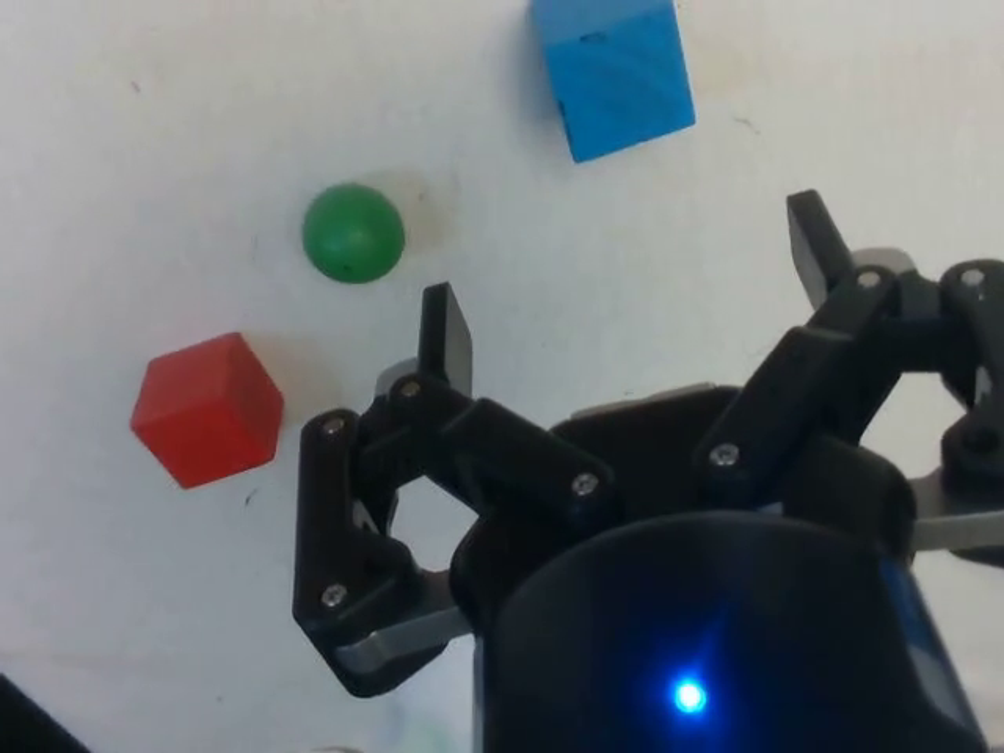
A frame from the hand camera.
The red cube at (207, 410) is approximately 73 mm in width.
The green ball at (353, 232) lies at roughly 402 mm from the camera.
Seen from the camera, the blue cube at (612, 71) lies at a depth of 344 mm.
